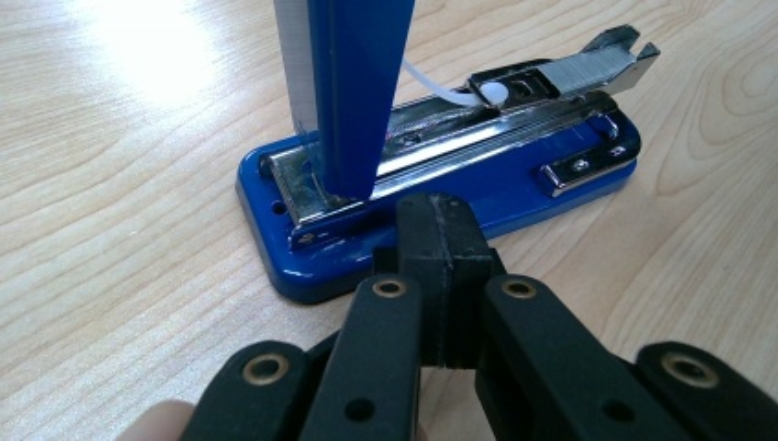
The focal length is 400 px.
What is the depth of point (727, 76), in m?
0.196
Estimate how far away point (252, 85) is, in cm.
14.7
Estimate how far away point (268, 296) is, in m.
0.106
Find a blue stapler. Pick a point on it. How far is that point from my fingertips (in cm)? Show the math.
Where the fingertips would meet: pixel (424, 227), depth ~ 11.2 cm
Blue stapler: pixel (527, 153), depth ~ 12.2 cm
Forward = object depth - fingertip depth = 12.2 - 11.2 = 1.0 cm
Right of the fingertips ~ 3.2 cm
Down from the fingertips ~ -2.3 cm
Distance = sqrt(forward**2 + right**2 + down**2) = sqrt(1.0**2 + 3.2**2 + (-2.3)**2) = 4.1 cm
